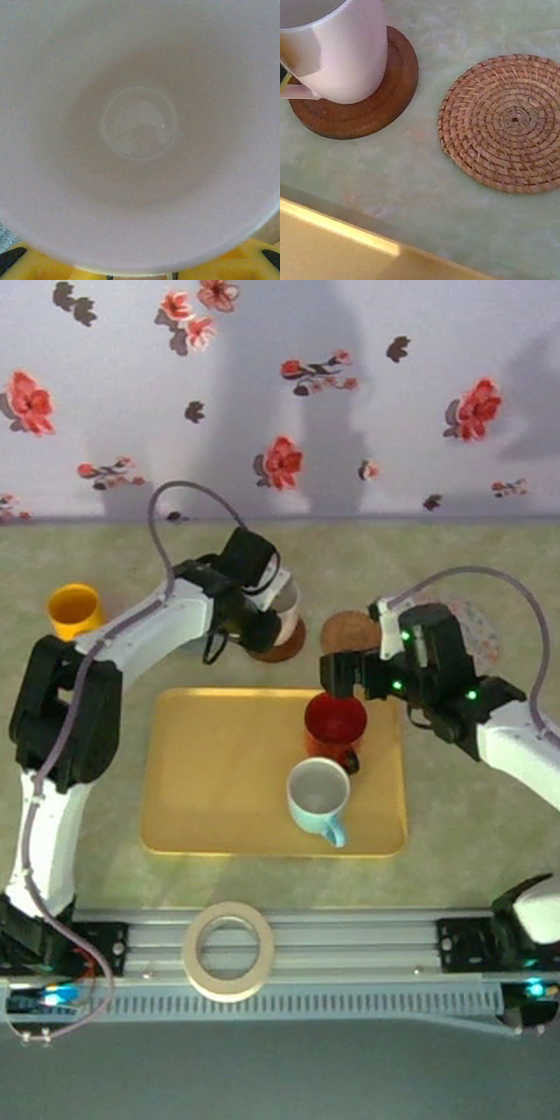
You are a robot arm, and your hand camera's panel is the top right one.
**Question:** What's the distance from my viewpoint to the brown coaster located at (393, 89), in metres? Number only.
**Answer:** 0.296

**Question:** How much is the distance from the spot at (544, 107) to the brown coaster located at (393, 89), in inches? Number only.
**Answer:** 4.2

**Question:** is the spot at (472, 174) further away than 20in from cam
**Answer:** No

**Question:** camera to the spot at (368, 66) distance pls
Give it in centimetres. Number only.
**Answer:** 25.6

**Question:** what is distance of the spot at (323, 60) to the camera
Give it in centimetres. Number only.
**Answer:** 22.7

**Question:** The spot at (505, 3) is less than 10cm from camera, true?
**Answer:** No

